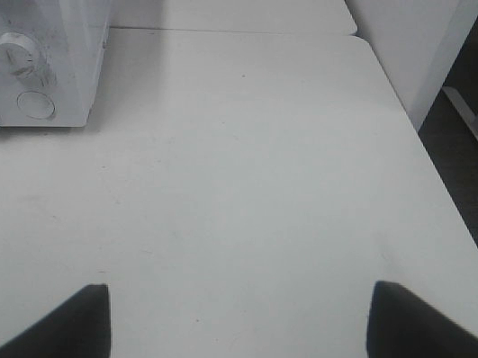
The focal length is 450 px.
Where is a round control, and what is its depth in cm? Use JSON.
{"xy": [15, 53], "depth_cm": 41.6}
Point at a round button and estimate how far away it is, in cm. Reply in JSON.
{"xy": [35, 103], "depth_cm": 47.7}
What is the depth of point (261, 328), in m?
0.384
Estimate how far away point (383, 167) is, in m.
0.530
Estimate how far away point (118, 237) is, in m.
0.434
